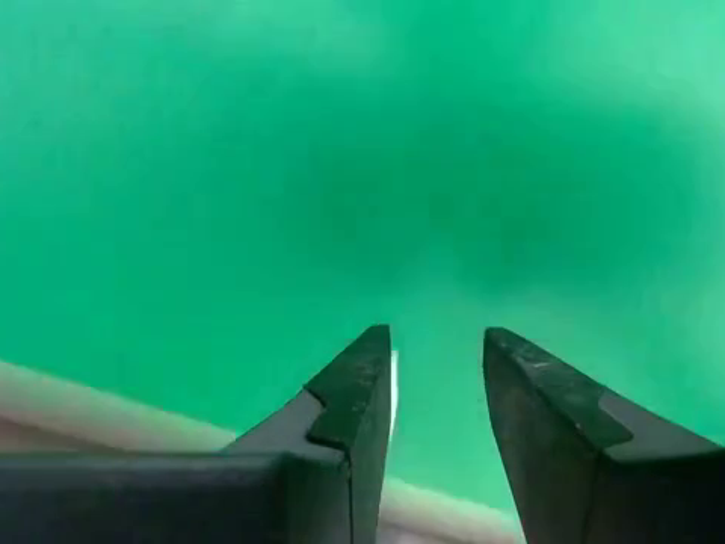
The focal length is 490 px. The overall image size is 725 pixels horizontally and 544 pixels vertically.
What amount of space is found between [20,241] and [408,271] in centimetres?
10.6

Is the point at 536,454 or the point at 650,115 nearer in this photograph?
the point at 536,454

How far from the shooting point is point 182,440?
0.536 feet

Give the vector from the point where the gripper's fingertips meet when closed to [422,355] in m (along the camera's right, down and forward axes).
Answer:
(-0.003, 0.006, 0.028)

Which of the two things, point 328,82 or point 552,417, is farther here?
point 328,82

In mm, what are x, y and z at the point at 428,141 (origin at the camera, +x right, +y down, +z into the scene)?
(15, -29, 110)

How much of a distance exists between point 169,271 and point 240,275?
0.065 feet

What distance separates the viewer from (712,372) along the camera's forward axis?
4.86 inches

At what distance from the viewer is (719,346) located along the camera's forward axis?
120 millimetres

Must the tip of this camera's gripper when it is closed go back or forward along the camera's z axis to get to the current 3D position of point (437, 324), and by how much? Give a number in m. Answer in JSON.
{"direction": "forward", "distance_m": 0.023}

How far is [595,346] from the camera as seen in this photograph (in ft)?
0.413

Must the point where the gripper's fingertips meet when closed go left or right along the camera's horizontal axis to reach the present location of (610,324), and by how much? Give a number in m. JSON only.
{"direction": "right", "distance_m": 0.045}

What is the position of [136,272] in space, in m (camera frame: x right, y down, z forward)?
(-0.061, 0.000, 0.139)

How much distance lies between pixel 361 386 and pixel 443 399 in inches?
2.86

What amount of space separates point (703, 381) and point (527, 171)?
0.077 metres

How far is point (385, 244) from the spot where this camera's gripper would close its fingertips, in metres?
0.031

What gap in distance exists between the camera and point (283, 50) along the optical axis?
10.6cm

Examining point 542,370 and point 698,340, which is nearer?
point 542,370

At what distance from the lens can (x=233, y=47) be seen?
0.352 ft

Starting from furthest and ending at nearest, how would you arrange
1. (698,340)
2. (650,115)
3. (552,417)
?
1. (698,340)
2. (650,115)
3. (552,417)

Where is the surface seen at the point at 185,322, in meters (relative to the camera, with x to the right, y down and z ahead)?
(-0.050, 0.014, 0.144)

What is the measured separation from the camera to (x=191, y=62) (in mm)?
110

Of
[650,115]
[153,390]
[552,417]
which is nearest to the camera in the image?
[552,417]

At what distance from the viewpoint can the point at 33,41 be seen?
0.376 ft

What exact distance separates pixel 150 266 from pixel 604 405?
0.117 m

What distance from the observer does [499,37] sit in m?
0.098
